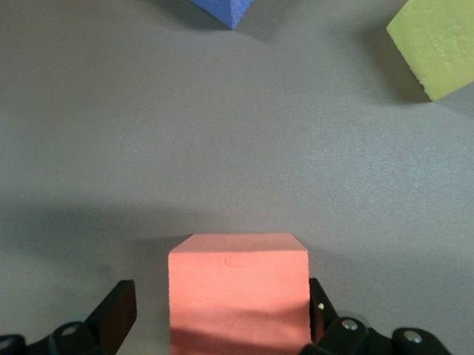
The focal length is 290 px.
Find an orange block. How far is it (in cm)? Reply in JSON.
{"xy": [239, 286], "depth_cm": 12.4}
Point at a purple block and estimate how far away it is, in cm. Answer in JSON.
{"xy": [227, 11], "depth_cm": 17.6}
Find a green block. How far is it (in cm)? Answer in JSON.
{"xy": [432, 31], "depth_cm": 15.7}
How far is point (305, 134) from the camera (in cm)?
18.8
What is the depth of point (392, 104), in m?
0.187
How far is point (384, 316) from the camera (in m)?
0.179
